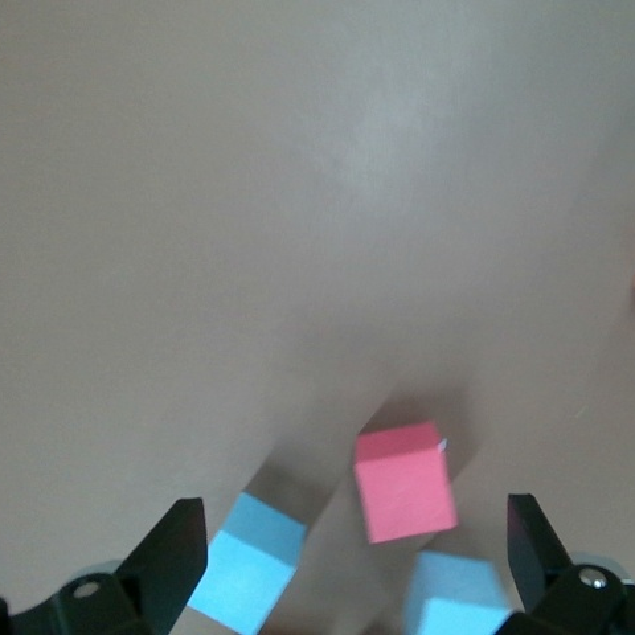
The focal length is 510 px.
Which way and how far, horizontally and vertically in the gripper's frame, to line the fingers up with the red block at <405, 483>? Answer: Right 2 cm, down 7 cm
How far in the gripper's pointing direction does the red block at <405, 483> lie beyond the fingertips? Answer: 18 cm
